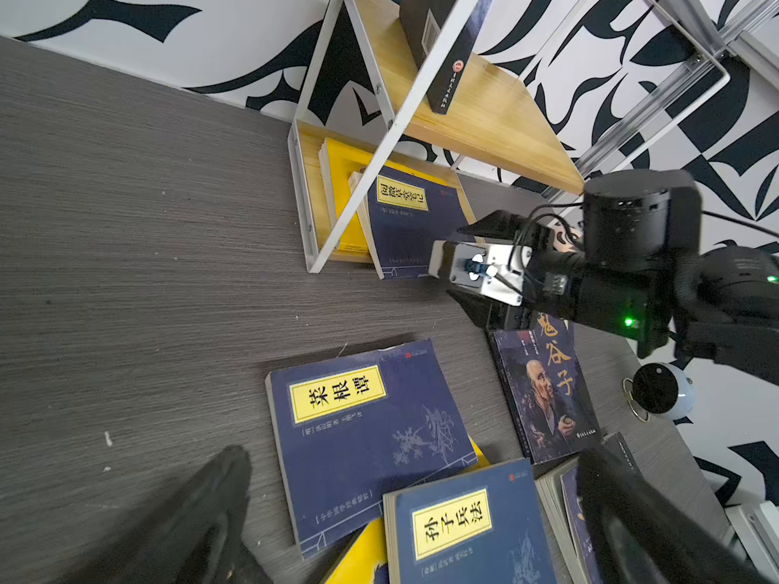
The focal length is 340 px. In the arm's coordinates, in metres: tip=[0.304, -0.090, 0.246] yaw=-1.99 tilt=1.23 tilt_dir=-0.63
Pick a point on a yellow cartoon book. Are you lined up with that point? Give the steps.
Yellow cartoon book: at (366, 551)
Spot straight below the gripper: (242, 541)
Offset right in the picture ≈ 0.092 m
Offset up in the picture ≈ -0.004 m
Picture right, in the arm's axes = (cos(yaw), sin(yaw)) = (cos(-1.99), sin(-1.99)) = (-0.407, -0.913)
Picture up, in the arm's axes = (-sin(yaw), cos(yaw)) = (0.913, -0.407)
Move = offset right × picture right + offset up × picture up = 0.092 × (-0.407, -0.913) + (-0.004) × (0.913, -0.407) = (-0.041, -0.082) m
New position = tip + move = (0.304, -0.090) + (-0.041, -0.082) = (0.263, -0.172) m
Length of the move = √((-0.041)² + (-0.082)²) = 0.092 m
Lined up (within 0.02 m)? 0.092 ≥ 0.02, so no
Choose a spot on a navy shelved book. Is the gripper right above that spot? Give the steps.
Navy shelved book: at (370, 431)
Spot straight below the gripper: (242, 541)
Offset right in the picture ≈ 0.086 m
Offset up in the picture ≈ 0.078 m
Picture right, in the arm's axes = (cos(yaw), sin(yaw)) = (cos(-1.99), sin(-1.99)) = (-0.407, -0.913)
Picture up, in the arm's axes = (-sin(yaw), cos(yaw)) = (0.913, -0.407)
Move = offset right × picture right + offset up × picture up = 0.086 × (-0.407, -0.913) + 0.078 × (0.913, -0.407) = (0.036, -0.110) m
New position = tip + move = (0.304, -0.090) + (0.036, -0.110) = (0.340, -0.200) m
Length of the move = √(0.036² + (-0.110)²) = 0.116 m
Lined up (within 0.02 m)? 0.116 ≥ 0.02, so no
